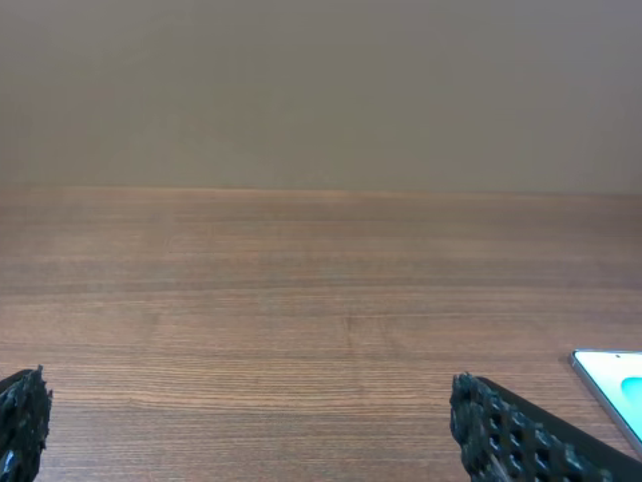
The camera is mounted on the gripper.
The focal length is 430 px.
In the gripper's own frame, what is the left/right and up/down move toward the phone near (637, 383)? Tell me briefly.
Go 278 millimetres to the right and 159 millimetres down.

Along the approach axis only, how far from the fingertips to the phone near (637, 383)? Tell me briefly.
167 millimetres along the approach axis.

